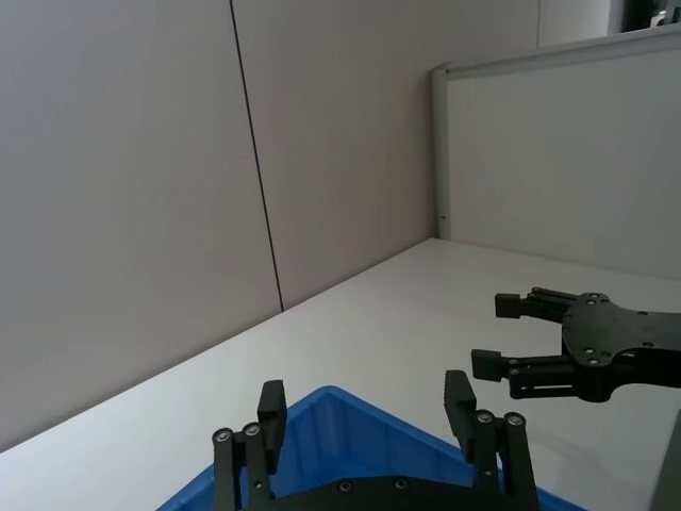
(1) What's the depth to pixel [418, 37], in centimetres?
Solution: 77.3 centimetres
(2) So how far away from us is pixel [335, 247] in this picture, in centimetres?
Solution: 72.9 centimetres
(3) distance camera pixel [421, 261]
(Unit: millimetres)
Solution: 815 millimetres
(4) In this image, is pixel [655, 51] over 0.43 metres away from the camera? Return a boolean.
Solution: true
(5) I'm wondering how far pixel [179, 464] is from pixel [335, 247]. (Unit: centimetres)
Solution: 42.2 centimetres
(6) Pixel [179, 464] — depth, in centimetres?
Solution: 38.6 centimetres
